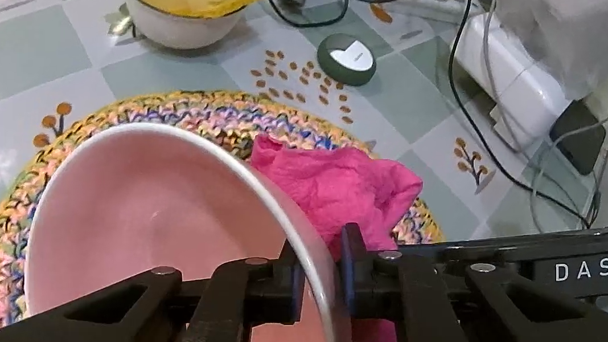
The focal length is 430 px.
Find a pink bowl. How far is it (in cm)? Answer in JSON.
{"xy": [144, 197], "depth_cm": 16.0}
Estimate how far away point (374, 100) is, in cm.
42.4
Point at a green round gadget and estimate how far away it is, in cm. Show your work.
Location: (344, 55)
Edge pixels: (325, 38), (367, 81)
Size in the image = √((367 - 325)² + (81 - 38)²) = 60 px
Real size ≈ 6.0 cm
Depth = focal length × real size / size in the image = 430 × 6.0 / 60 = 43.0 cm
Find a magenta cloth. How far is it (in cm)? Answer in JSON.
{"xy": [341, 187], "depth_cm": 17.1}
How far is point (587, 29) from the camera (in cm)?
37.7
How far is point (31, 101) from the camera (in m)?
0.269
